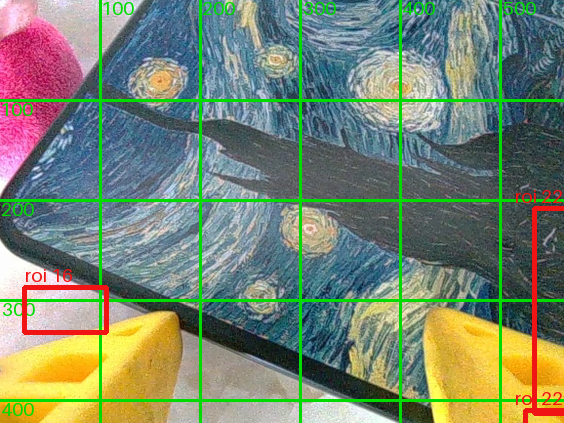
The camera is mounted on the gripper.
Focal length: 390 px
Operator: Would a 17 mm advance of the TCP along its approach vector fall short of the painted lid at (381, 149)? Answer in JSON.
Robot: {"estimate": true}
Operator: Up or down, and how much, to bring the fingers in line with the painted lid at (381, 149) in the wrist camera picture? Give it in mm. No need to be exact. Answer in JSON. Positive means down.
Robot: {"down_mm": -34}
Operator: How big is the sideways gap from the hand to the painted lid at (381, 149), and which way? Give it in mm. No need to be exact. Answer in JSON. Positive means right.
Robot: {"right_mm": 23}
